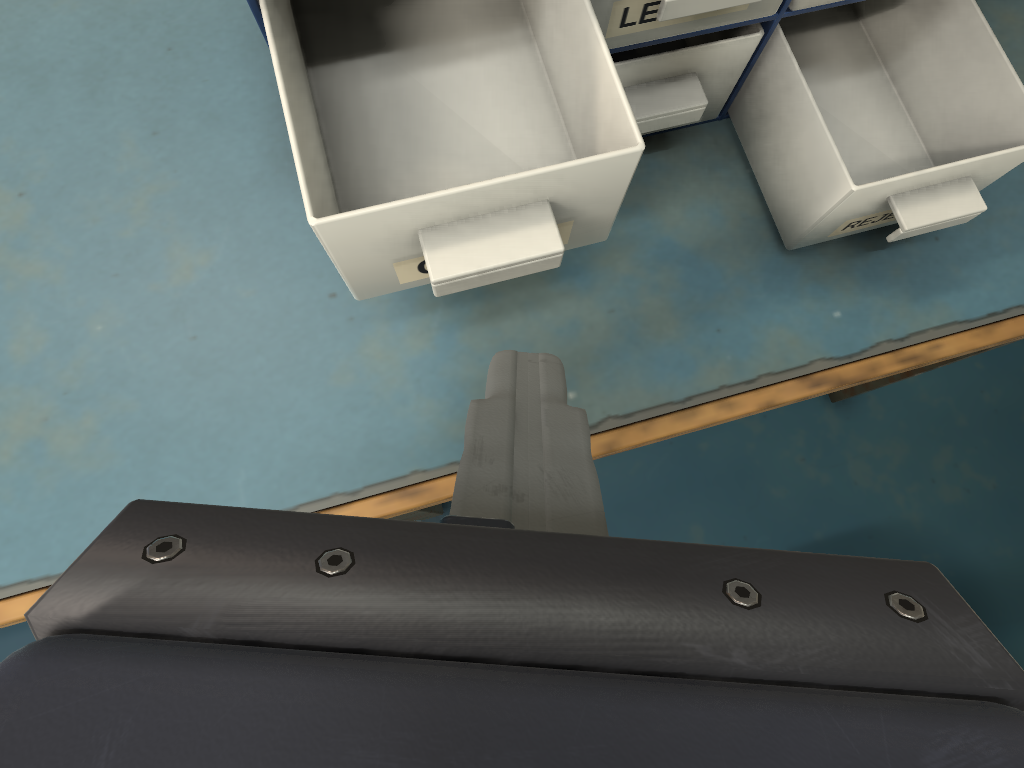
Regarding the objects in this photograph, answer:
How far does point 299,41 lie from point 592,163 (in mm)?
143

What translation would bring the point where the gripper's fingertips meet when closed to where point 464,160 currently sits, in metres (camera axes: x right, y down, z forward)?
(-0.021, -0.083, 0.047)

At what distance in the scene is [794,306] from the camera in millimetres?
275

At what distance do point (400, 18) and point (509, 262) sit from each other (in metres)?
0.135

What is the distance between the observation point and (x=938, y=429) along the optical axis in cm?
108.3

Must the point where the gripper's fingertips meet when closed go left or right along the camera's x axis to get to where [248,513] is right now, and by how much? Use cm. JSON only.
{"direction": "left", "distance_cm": 3.9}

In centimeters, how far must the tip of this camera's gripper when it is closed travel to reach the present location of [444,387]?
10.2

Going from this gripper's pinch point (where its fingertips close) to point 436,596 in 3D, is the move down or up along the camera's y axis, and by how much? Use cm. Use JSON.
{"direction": "down", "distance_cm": 2.5}

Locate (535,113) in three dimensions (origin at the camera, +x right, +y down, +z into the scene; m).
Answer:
(0.009, -0.104, 0.217)

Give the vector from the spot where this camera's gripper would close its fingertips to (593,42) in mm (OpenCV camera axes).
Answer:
(21, -101, 5)

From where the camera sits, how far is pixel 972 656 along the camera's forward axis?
0.065m

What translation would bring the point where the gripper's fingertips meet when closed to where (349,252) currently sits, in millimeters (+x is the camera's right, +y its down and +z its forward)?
(-51, -38, 1)

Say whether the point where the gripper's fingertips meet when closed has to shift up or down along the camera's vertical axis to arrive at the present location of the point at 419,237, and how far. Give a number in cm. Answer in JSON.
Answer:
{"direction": "up", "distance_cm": 4.2}

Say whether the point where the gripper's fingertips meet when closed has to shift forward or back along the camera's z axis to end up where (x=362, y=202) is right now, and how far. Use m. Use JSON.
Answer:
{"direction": "forward", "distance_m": 0.041}

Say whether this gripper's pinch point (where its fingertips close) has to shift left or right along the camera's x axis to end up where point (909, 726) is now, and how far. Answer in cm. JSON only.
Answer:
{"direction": "right", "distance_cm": 3.6}

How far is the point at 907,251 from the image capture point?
28.5 cm

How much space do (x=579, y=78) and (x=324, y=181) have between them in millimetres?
91

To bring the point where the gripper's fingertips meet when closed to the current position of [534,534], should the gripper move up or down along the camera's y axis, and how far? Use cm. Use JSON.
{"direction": "down", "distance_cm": 2.1}

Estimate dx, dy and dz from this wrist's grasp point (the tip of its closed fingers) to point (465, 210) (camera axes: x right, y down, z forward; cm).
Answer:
(-1.7, -4.9, -0.3)

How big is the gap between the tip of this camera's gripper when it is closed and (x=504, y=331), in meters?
0.106
